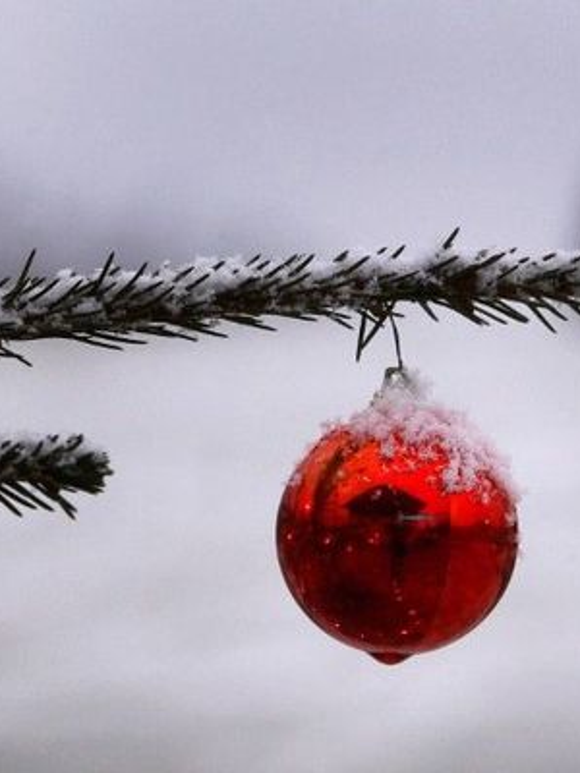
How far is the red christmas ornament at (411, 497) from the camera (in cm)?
88.4
